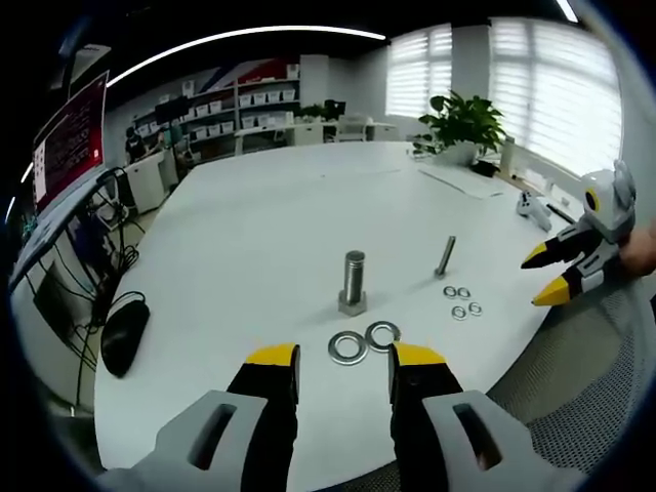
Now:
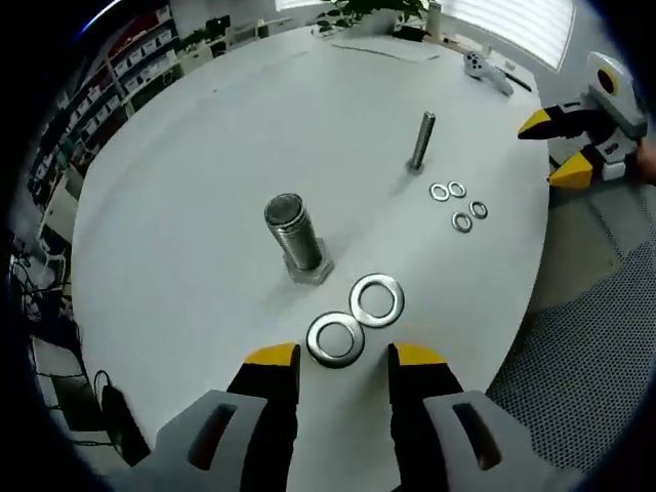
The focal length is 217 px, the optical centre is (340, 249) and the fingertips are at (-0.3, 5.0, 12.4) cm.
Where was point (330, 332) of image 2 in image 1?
[346, 343]
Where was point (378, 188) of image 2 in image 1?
[409, 278]
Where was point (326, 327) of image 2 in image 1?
[345, 339]
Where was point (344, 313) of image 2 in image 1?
[361, 336]
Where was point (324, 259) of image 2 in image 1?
[362, 302]
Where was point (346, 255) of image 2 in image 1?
[376, 309]
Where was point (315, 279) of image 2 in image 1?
[351, 311]
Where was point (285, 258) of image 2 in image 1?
[342, 287]
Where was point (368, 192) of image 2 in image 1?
[403, 279]
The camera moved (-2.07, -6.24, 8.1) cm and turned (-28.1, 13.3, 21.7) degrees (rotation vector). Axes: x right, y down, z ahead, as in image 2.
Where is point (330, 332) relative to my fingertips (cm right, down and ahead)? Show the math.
Same point in image 1: (346, 343)
Lens distortion: small
Corrected for the turn = (346, 343) rotated by (28.1, -13.3, -21.7) degrees = (309, 235)
Disparity in y = 235 − 332 = -97 px
Pixels from centre = 235 − 249 = -14 px
Depth = (focal length × move down − pixels from centre × move ahead) ÷ disparity = (217 × (-6.24) − (-14) × 8.1) ÷ (-97) = (-1354.08 − (-113.4)) ÷ (-97) = -1240.68 ÷ (-97) = 12.8 cm
Right of the camera ≈ -0.6 cm
Down from the camera ≈ 5.2 cm
From the fingertips = (right, down, depth) − fingertips = (-0.6, 5.2, 12.8) − (-0.3, 5.0, 12.4) = (-0.3, 0.2, 0.4) cm
Between the fingers? yes
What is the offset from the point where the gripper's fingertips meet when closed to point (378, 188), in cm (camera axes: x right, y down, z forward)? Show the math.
Same point in image 1: (409, 278)
Lens distortion: too large to triangulate
Estimated depth ≈ 17.4 cm
Right of the camera ≈ 3.2 cm
Down from the camera ≈ -5.1 cm
From the fingertips = (right, down, depth) − fingertips = (3.2, -5.1, 17.4) − (-0.3, 5.0, 12.4) = (3.5, -10.1, 5.0) cm
Between the fingers? no
